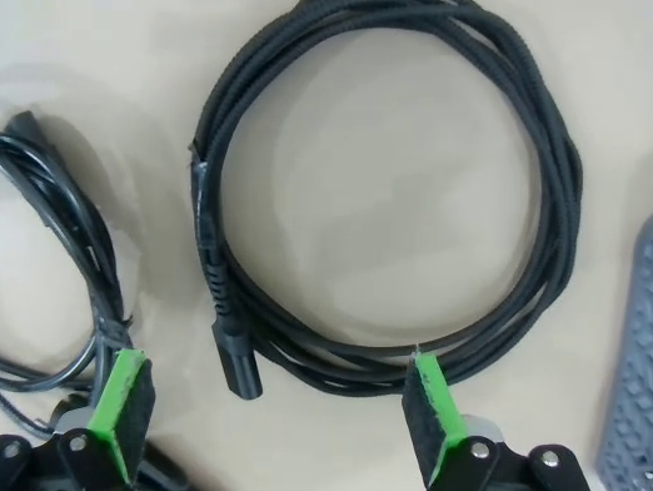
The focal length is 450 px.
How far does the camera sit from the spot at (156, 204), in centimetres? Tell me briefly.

In this image, the depth of the spot at (156, 204) is roughly 17.2 cm.

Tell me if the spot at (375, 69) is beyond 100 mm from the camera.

yes

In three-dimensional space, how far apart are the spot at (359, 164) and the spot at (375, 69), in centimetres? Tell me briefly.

Taking depth into account, the spot at (359, 164) and the spot at (375, 69) are 3.6 cm apart.

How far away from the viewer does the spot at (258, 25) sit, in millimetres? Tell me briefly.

Relative to the camera, the spot at (258, 25) sits at a depth of 147 mm.

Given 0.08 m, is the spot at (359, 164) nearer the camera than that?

no

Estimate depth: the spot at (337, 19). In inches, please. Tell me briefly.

The z-distance from the camera to the spot at (337, 19) is 5.4 in.

